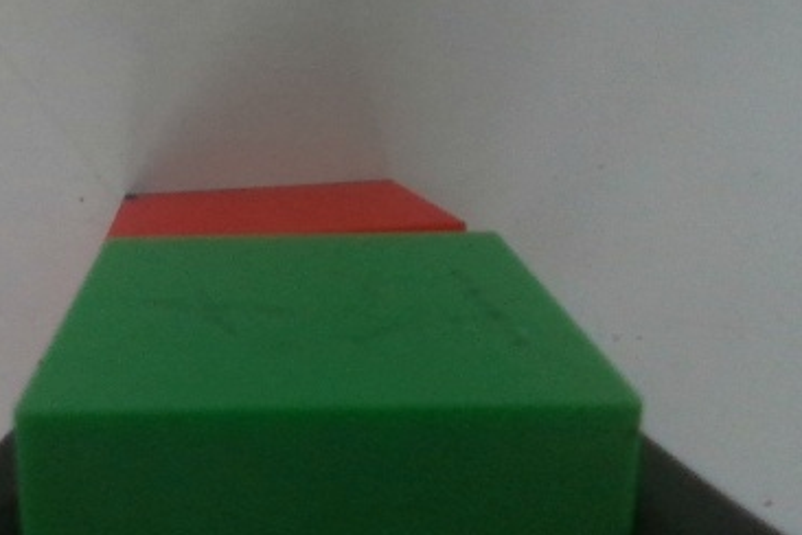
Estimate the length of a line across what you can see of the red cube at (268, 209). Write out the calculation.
True span ~ 5.5 cm
Opposite edges: (116, 213), (434, 205)
Span in pixels = sqrt((434 - 116)**2 + (213 - 205)**2) = 318 px
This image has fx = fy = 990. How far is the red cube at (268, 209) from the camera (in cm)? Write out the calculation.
Depth = focal length * true span / span in pixels = 990 * 5.5 / 318 = 17.1 cm
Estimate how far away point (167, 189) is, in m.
0.177
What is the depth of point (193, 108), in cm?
17.4
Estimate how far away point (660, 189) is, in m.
0.181
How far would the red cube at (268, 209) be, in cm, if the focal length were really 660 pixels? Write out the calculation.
Depth = focal length * true span / span in pixels = 660 * 5.5 / 318 = 11.4 cm
